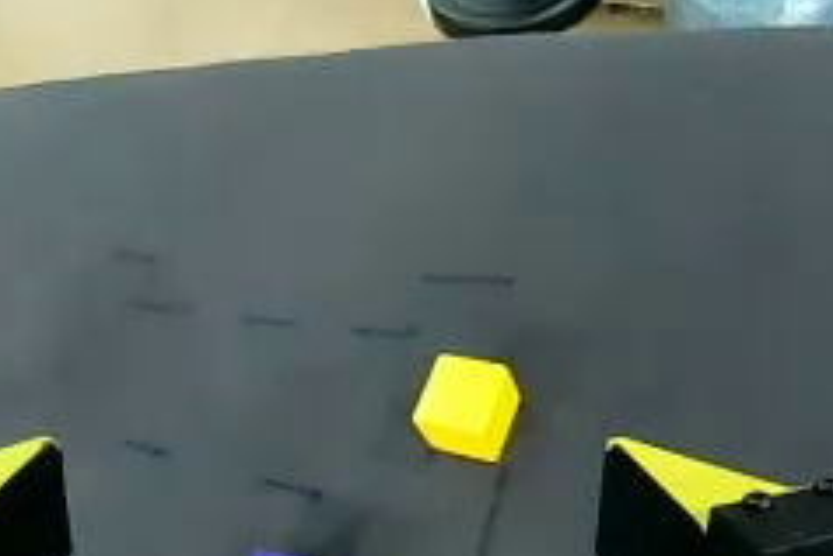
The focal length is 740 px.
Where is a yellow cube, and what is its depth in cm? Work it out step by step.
Position in the image: (470, 400)
Opposite edges: (426, 389), (511, 422)
Span in pixels = √((511 - 426)² + (422 - 389)²) = 91 px
Real span ≈ 3.6 cm
Distance = focal length · real span / span in pixels = 740 · 3.6 / 91 = 29.3 cm
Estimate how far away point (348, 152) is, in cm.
44.4
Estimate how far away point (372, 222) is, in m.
0.398
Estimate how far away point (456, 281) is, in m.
0.348
